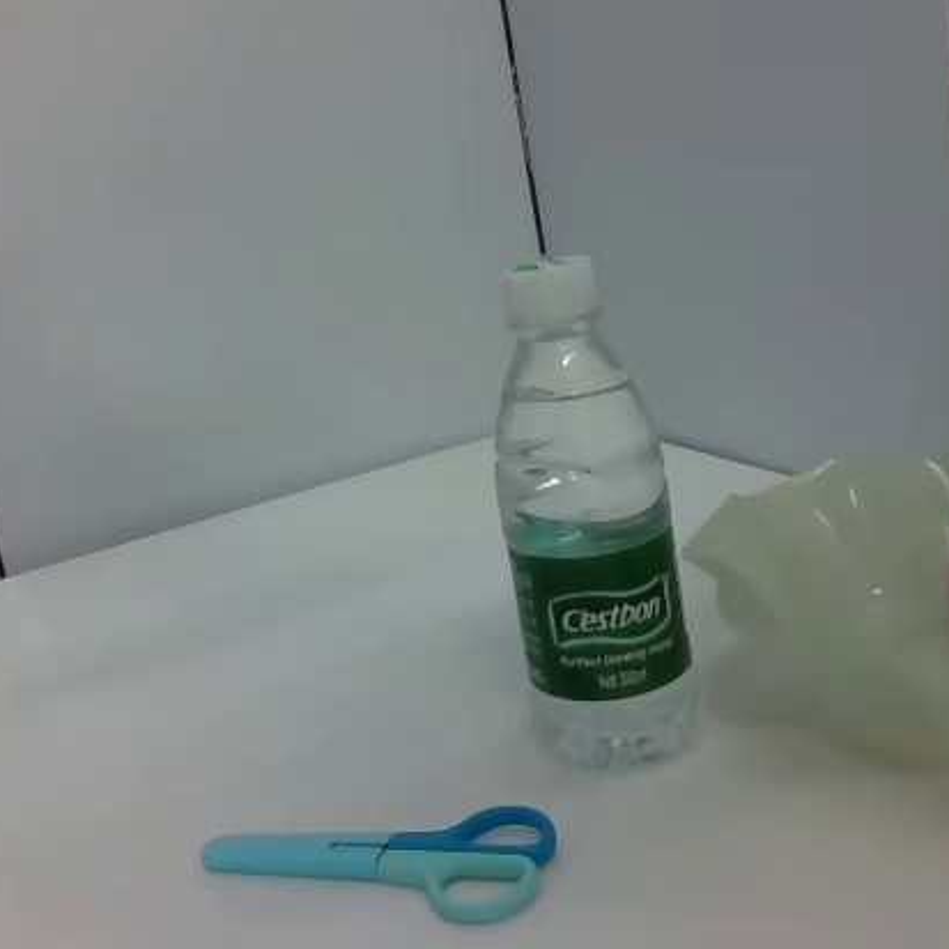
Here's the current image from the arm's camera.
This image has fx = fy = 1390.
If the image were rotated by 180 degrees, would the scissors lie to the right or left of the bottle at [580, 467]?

right

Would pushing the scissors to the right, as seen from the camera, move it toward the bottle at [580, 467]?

yes

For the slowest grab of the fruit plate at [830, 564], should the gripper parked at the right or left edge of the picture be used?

left

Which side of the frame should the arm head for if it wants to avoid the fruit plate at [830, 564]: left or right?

left

